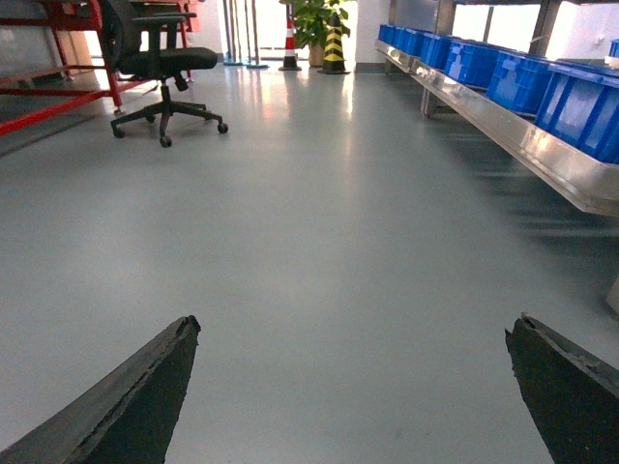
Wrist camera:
Distance (the point at (440, 93), the point at (528, 110)) (centimeters): 67.3
range to the point at (593, 211) (centimeters): 86.0
distance from the point at (586, 86) to the point at (551, 101) (centimeters): 11.9
the point at (586, 86) distance from lens (centimeters): 89.7
nearer to lens (the point at (478, 65) / the point at (563, 382)): point at (563, 382)
distance from camera to the point at (528, 110) (centimeters): 123.9
